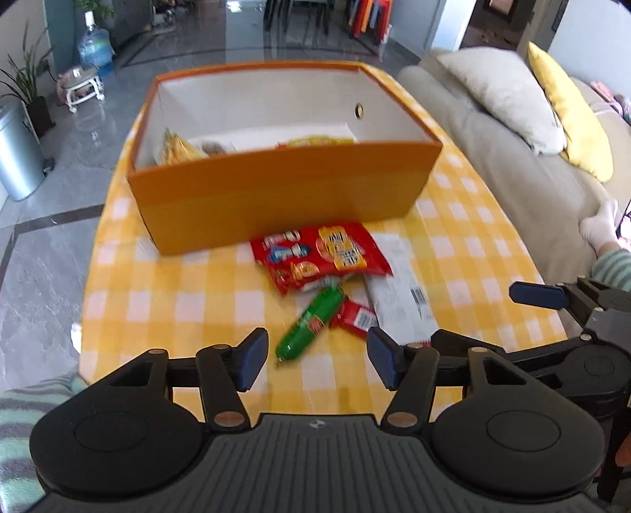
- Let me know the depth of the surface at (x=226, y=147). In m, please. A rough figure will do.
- I'd estimate 0.37 metres.
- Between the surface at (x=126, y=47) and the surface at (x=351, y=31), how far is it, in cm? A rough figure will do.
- 217 centimetres
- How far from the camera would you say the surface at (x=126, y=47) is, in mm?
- Maybe 1796 millimetres.
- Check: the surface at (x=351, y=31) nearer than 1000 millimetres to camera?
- No
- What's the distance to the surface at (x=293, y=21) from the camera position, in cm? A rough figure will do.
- Maybe 242 centimetres.
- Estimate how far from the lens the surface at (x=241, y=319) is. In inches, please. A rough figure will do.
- Depth: 10 inches.
